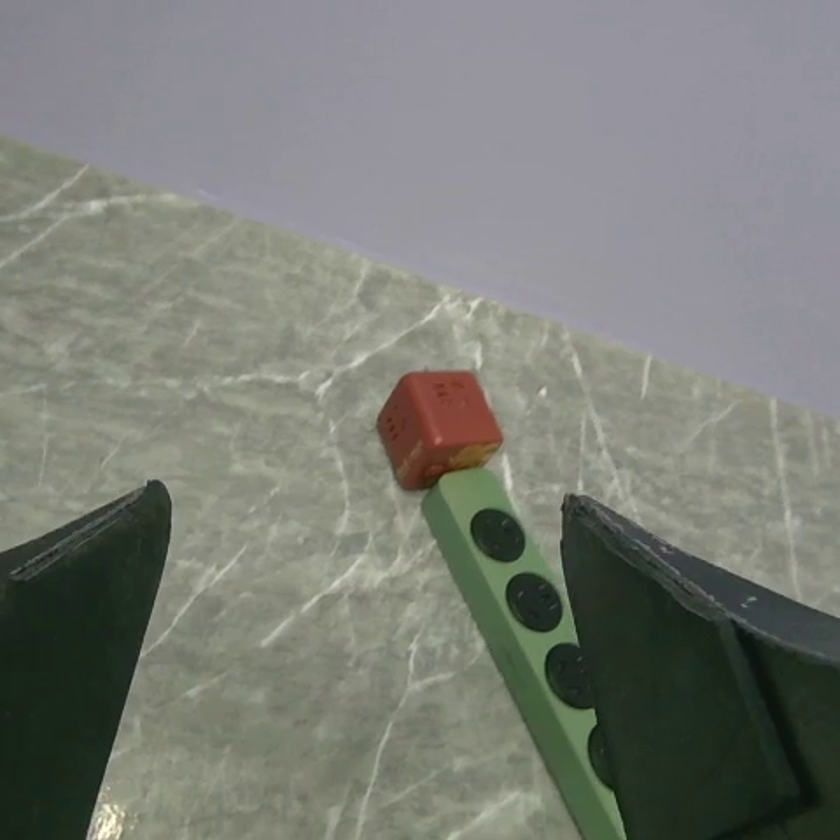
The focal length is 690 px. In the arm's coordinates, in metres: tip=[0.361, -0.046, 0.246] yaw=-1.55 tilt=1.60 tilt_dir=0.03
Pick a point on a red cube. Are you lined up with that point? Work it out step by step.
Red cube: pixel (436, 424)
Going straight down, the gripper lands at: (192, 768)
Error right in the image ≈ 0.099 m
Error up in the image ≈ 0.188 m
Image right, in the arm's axes = (cos(yaw), sin(yaw)) = (cos(-1.55), sin(-1.55)) = (0.021, -1.000)
Image up, in the arm's axes = (-sin(yaw), cos(yaw)) = (1.000, 0.021)
Move = error right × image right + error up × image up = 0.099 × (0.021, -1.000) + 0.188 × (1.000, 0.021) = (0.190, -0.095) m
Goal = tip + move = (0.361, -0.046) + (0.190, -0.095) = (0.551, -0.141) m
Length of the move = √(0.190² + (-0.095)²) = 0.212 m
Lined up (within 0.02 m)? 0.212 ≥ 0.02, so no
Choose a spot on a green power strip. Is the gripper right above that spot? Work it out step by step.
Green power strip: pixel (518, 608)
Going straight down, the gripper lands at: (192, 768)
Error right in the image ≈ 0.159 m
Error up in the image ≈ 0.093 m
Image right, in the arm's axes = (cos(yaw), sin(yaw)) = (cos(-1.55), sin(-1.55)) = (0.021, -1.000)
Image up, in the arm's axes = (-sin(yaw), cos(yaw)) = (1.000, 0.021)
Move = error right × image right + error up × image up = 0.159 × (0.021, -1.000) + 0.093 × (1.000, 0.021) = (0.096, -0.157) m
Goal = tip + move = (0.361, -0.046) + (0.096, -0.157) = (0.457, -0.203) m
Length of the move = √(0.096² + (-0.157)²) = 0.184 m
Lined up (within 0.02 m)? 0.184 ≥ 0.02, so no
